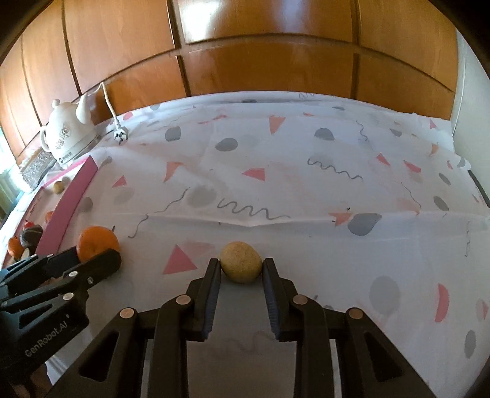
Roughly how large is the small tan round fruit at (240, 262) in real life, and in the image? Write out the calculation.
Real size: about 2.8 cm
Edges: (226, 245), (254, 279)
Size in pixels = sqrt((254 - 226)^2 + (279 - 245)^2) = 44 px
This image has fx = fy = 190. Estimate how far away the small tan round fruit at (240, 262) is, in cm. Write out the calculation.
Depth = focal length * real size / size in pixels = 190 * 2.8 / 44 = 12.1 cm
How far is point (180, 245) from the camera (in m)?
0.144
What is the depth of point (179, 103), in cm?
36.4
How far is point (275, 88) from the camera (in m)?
0.343
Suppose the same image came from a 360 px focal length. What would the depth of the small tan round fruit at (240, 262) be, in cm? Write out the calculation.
Depth = focal length * real size / size in pixels = 360 * 2.8 / 44 = 22.9 cm
